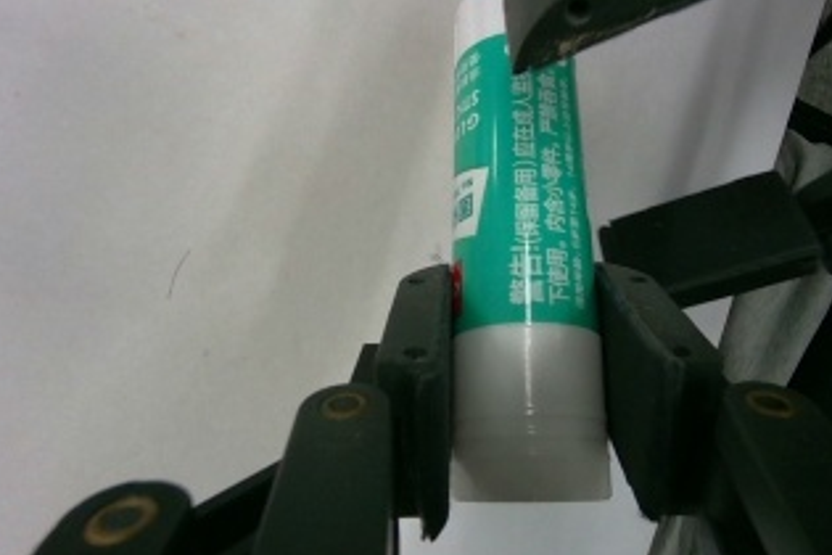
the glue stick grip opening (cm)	2.0
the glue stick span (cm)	6.4
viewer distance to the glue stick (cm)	7.3
